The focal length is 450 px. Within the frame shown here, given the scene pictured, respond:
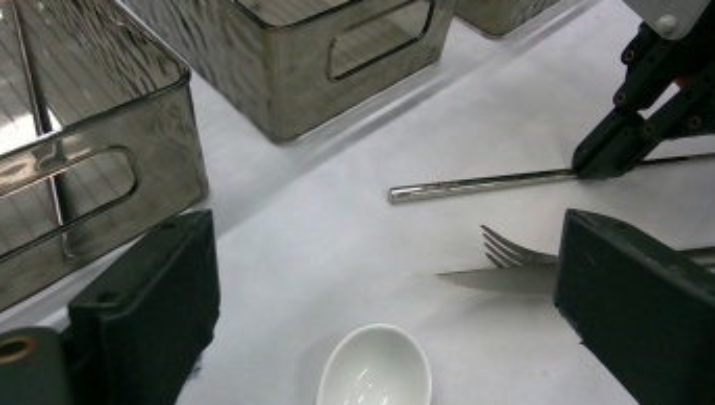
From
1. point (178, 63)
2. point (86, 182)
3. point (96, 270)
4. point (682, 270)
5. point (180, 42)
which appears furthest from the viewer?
point (180, 42)

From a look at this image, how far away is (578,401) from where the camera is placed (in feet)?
0.637

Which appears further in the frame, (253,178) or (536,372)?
(253,178)

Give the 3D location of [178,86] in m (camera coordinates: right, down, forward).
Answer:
(-0.070, -0.045, 0.175)

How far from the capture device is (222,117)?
10.74 inches

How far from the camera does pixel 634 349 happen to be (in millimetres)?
77

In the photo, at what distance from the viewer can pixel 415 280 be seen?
22.1 cm

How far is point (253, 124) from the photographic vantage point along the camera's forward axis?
27.2 centimetres

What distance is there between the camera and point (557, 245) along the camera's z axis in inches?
9.56

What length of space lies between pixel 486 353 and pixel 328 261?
0.084 meters

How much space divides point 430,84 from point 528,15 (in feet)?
0.408

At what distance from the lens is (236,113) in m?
0.276

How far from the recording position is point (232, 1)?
8.42 inches

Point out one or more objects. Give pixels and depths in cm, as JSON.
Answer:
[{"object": "spoon", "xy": [370, 391], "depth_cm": 18.8}]

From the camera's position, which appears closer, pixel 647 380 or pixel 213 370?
pixel 647 380

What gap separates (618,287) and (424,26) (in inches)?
9.53

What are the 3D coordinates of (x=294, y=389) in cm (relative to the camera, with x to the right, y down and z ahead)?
(-2.6, 7.7, 18.5)

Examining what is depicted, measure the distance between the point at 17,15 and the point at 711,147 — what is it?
48.7 centimetres
